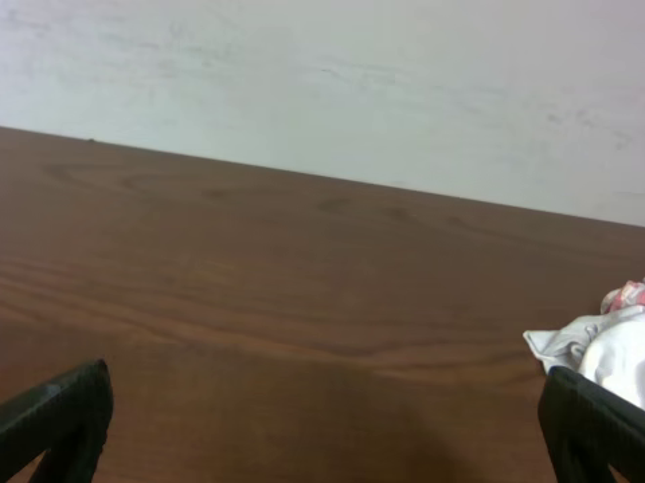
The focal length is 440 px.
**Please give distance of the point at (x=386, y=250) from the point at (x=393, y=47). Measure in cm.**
~24.0 cm.

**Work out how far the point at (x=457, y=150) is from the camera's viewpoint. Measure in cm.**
~56.4 cm.

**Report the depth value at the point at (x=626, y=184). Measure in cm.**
~57.2 cm.

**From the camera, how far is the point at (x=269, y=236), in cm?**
~45.5 cm.

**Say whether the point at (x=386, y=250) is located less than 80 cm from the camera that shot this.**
Yes.

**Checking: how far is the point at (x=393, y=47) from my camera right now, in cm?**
~50.6 cm.

